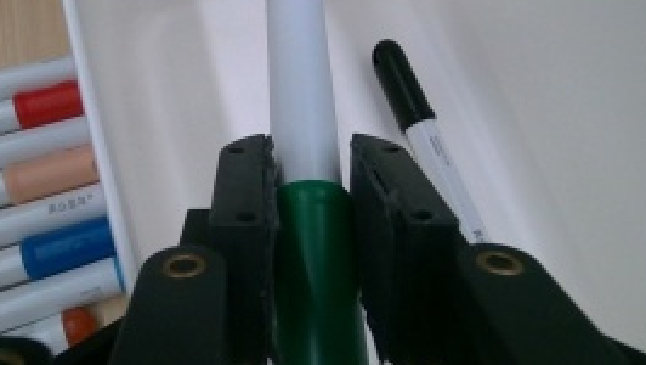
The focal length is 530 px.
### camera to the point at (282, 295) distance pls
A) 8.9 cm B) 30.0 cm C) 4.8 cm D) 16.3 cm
A)

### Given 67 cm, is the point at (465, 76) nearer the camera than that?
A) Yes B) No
A)

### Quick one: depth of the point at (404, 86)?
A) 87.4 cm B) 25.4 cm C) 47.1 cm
B)

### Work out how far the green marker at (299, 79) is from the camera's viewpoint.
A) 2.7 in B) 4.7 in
B)

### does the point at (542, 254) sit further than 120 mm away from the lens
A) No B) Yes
B)

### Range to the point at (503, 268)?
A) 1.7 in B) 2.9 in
B)

